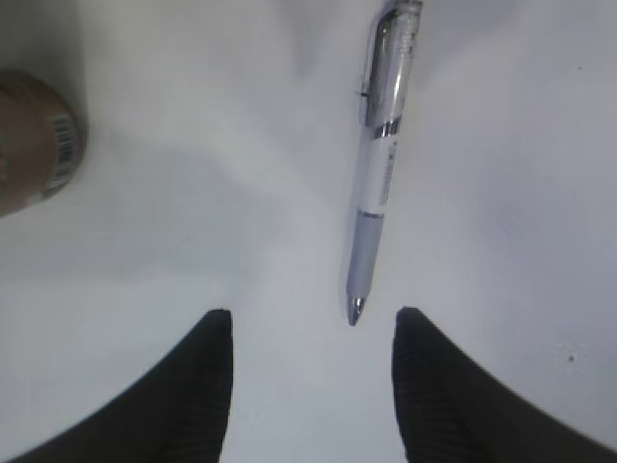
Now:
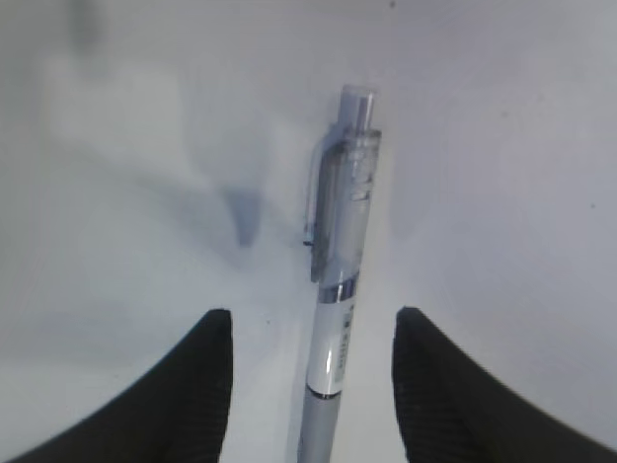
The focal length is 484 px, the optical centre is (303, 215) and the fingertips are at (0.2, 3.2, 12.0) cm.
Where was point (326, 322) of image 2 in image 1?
[374, 154]
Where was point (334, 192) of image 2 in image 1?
[386, 48]
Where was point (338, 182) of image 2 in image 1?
[389, 39]
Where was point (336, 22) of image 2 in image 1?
out of view
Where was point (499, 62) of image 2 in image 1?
out of view
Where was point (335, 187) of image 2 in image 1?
[387, 44]
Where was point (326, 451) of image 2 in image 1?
[370, 262]
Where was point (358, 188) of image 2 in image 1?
[404, 43]
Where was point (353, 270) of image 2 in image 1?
[398, 113]
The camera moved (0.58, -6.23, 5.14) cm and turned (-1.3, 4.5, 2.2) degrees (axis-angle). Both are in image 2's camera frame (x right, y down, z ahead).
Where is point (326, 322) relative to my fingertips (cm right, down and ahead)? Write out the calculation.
Match in image 1: (374, 154)
Lens distortion: small
With the camera's turn undone = (374, 154) rotated by (1.3, -4.5, -2.2) degrees = (333, 141)
Disparity in y = 141 - 322 = -181 px
Pixels from centre = 141 - 215 = -74 px
Depth = (focal length × move down - pixels from centre × move ahead) / disparity = (484 × (-6.23) - (-74) × 5.14) / (-181) = (-3015.32 - (-380.36)) / (-181) = -2634.96 / (-181) = 14.6 cm
Right of the camera = (x - centre x) × depth / focal length = (326 - 303) × 14.6 / 484 = 0.7 cm
Down from the camera = (y - centre y) × depth / focal length = (322 - 215) × 14.6 / 484 = 3.2 cm
From the fingertips = (right, down, depth) - fingertips = (0.7, 3.2, 14.6) - (0.2, 3.2, 12.0) = (0.5, 0.0, 2.6) cm
Would closing now pinch that exact spot? no
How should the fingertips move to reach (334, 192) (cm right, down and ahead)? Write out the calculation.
Match in image 1: (386, 48)
Lens distortion: small
With the camera's turn undone = (386, 48) rotated by (1.3, -4.5, -2.2) degrees = (341, 35)
Disparity in y = 35 - 192 = -157 px
Pixels from centre = 35 - 215 = -180 px
Depth = (focal length × move down - pixels from centre × move ahead) / disparity = (484 × (-6.23) - (-180) × 5.14) / (-157) = (-3015.32 - (-925.2)) / (-157) = -2090.12 / (-157) = 13.3 cm
Right of the camera = (x - centre x) × depth / focal length = (334 - 303) × 13.3 / 484 = 0.9 cm
Down from the camera = (y - centre y) × depth / focal length = (192 - 215) × 13.3 / 484 = -0.6 cm
From the fingertips = (right, down, depth) - fingertips = (0.9, -0.6, 13.3) - (0.2, 3.2, 12.0) = (0.7, -3.8, 1.3) cm
Would closing now pinch that exact spot? no
